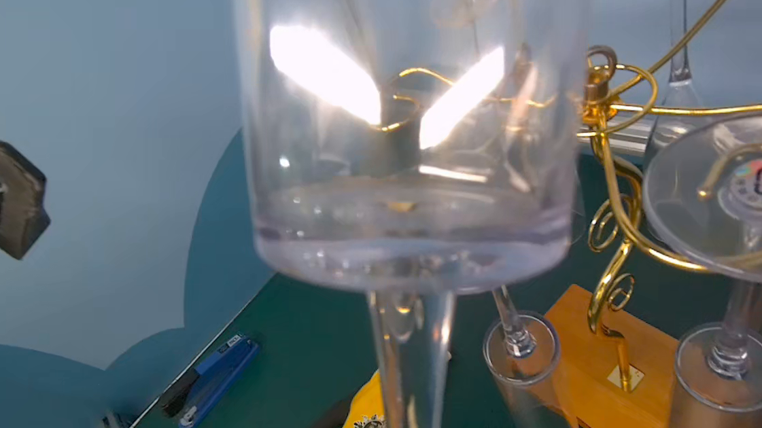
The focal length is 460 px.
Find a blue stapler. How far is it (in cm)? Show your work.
Pixel: (211, 379)
Edge pixels: (174, 419), (245, 335)
Apparent span = sqrt((245 - 174)^2 + (419 - 335)^2) = 110 px
Real span: about 15.7 cm
Distance from the camera = focal length * real span / apparent span = 460 * 15.7 / 110 = 65.7 cm
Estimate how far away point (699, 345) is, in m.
0.23
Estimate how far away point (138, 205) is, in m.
0.69
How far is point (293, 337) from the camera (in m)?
0.70
